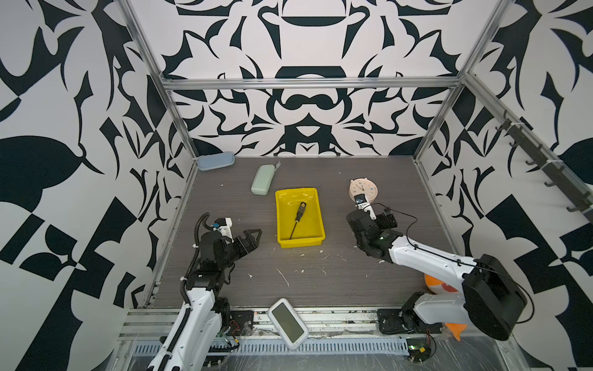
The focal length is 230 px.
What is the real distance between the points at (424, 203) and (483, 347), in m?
0.542
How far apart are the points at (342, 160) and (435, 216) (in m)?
0.504
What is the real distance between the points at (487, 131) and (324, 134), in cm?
63.9
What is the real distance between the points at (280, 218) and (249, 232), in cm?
19.4
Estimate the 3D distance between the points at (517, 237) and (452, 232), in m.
0.307
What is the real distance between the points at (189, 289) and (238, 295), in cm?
28.0
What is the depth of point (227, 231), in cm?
77.0
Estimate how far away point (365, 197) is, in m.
0.779
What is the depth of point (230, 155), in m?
1.206
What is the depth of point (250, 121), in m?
1.110
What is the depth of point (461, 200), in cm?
95.8
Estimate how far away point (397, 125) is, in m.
1.143
